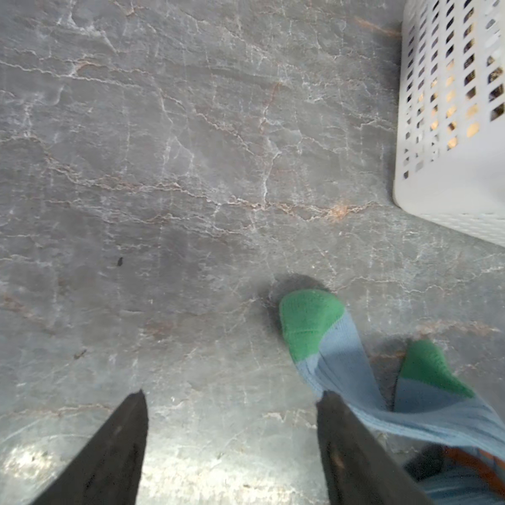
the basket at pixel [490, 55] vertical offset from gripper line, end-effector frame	Up: 10.7 cm
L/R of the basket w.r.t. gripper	Right
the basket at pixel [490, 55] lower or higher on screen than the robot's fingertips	Higher
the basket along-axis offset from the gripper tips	12.5 cm
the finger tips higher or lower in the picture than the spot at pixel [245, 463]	Higher
